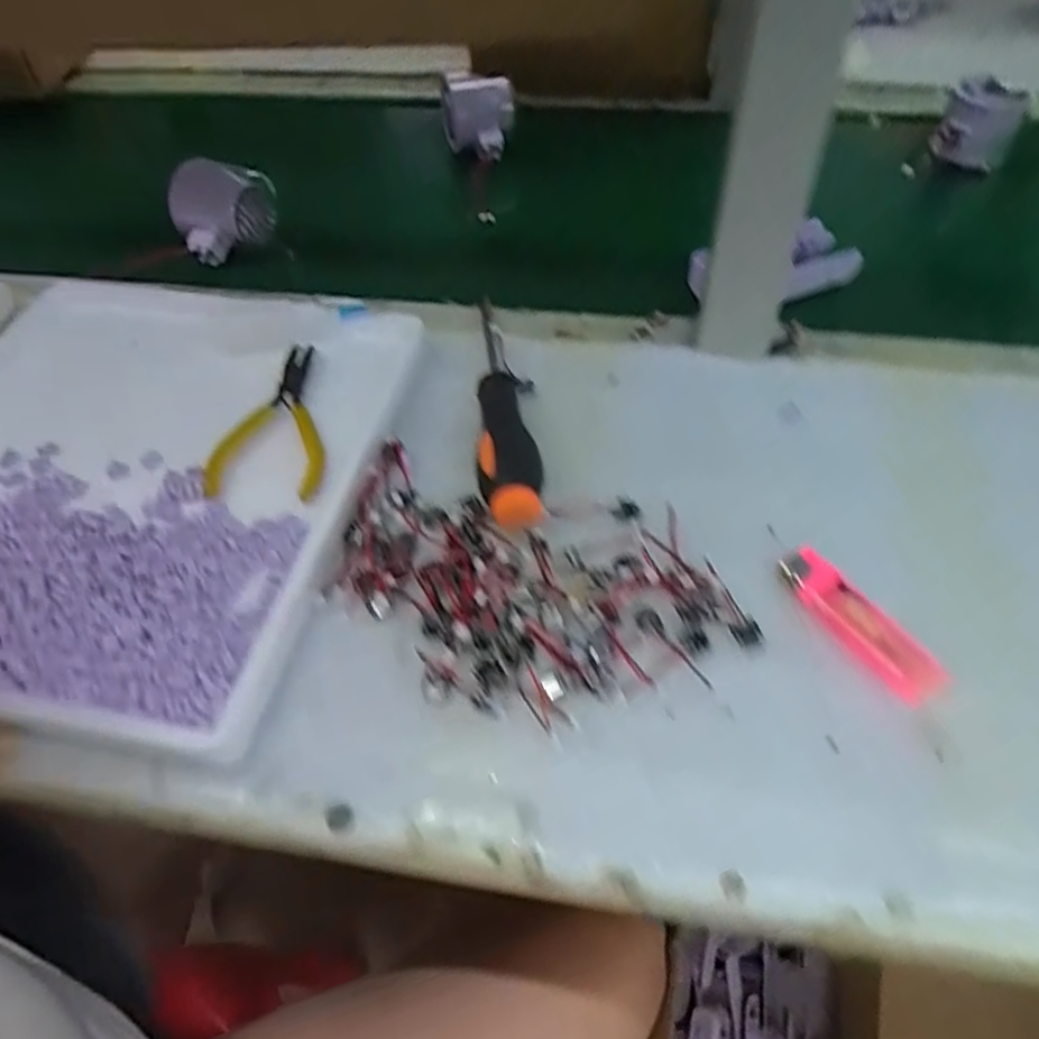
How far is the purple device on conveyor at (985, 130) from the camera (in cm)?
59.7
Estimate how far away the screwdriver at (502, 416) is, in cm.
41.2
